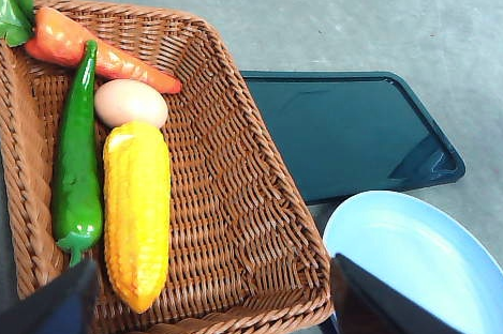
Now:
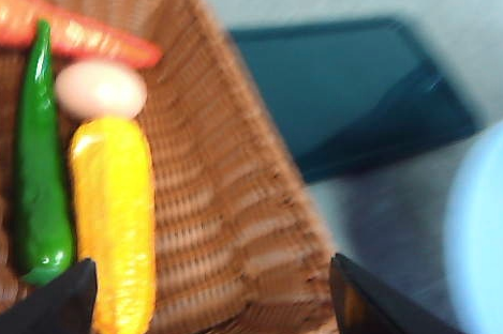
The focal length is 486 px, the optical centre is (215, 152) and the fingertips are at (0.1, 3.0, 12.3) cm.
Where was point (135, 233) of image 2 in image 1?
[155, 211]
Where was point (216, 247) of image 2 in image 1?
[219, 245]
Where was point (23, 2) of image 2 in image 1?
[76, 27]
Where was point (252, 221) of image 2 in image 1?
[253, 222]
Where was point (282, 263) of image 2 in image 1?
[277, 258]
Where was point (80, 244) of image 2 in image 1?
[108, 219]
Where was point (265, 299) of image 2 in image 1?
[261, 290]
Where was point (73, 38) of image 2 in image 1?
[114, 59]
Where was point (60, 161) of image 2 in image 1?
[95, 157]
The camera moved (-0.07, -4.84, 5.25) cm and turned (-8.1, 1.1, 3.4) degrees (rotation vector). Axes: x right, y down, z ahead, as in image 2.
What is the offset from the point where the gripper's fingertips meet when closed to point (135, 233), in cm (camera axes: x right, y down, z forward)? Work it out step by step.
In image 1: (155, 211)
Lens distortion: small
Corrected for the turn = (155, 211) rotated by (8.1, -1.1, -3.4) degrees = (148, 146)
Shift in y = 146 − 233 = -87 px
Pixels from centre = 146 − 152 = -6 px
Depth = (focal length × move down − pixels from centre × move ahead) / shift = (486 × (-4.84) − (-6) × 5.25) / (-87) = (-2352.24 − (-31.5)) / (-87) = -2320.74 / (-87) = 26.7 cm
Right of the camera = (x − centre x) × depth / focal length = (135 − 215) × 26.7 / 486 = -4.4 cm
Down from the camera = (y − centre y) × depth / focal length = (233 − 152) × 26.7 / 486 = 4.4 cm
Offset = (right, down, depth) − fingertips = (-4.4, 4.4, 26.7) − (0.1, 3.0, 12.3) = (-4.5, 1.4, 14.4) cm
Between the fingers? no
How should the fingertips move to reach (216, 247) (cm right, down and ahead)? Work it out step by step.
In image 1: (219, 245)
Lens distortion: small
Corrected for the turn = (219, 245) rotated by (8.1, -1.1, -3.4) degrees = (213, 175)
Shift in y = 175 − 247 = -72 px
Pixels from centre = 175 − 152 = 23 px
Depth = (focal length × move down − pixels from centre × move ahead) / shift = (486 × (-4.84) − 23 × 5.25) / (-72) = (-2352.24 − 120.75) / (-72) = -2472.99 / (-72) = 34.3 cm
Right of the camera = (x − centre x) × depth / focal length = (216 − 215) × 34.3 / 486 = 0.1 cm
Down from the camera = (y − centre y) × depth / focal length = (247 − 152) × 34.3 / 486 = 6.7 cm
Offset = (right, down, depth) − fingertips = (0.1, 6.7, 34.3) − (0.1, 3.0, 12.3) = (0.0, 3.7, 22.0) cm
Between the fingers? no
